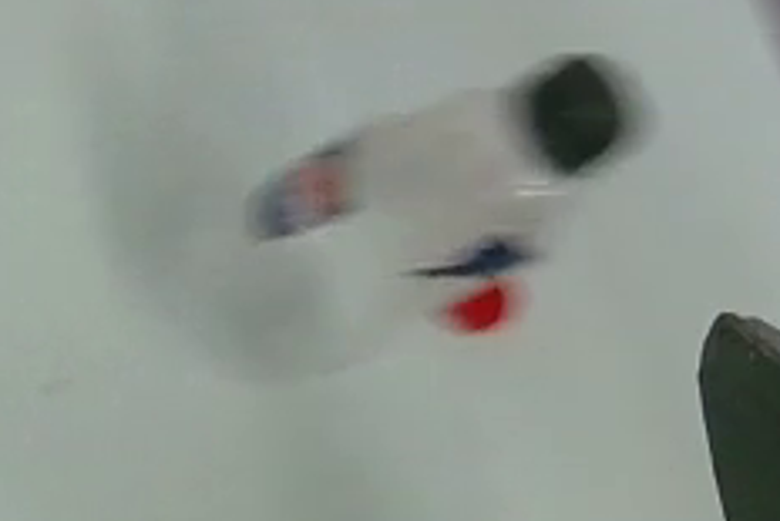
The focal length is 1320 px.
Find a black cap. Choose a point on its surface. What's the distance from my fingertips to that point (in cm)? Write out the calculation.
Where the fingertips would meet: pixel (314, 361), depth ≈ 14.9 cm
Black cap: pixel (569, 102), depth ≈ 34.5 cm
Forward = object depth - fingertip depth = 34.5 - 14.9 = 19.6 cm
Right of the fingertips ≈ 6.5 cm
Down from the fingertips ≈ -4.5 cm
Straight-line distance = √(forward² + right² + down²) = √(19.6² + 6.5² + (-4.5)²) = 21.1 cm
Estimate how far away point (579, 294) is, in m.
0.56
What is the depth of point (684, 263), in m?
0.62
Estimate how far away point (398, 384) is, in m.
0.48
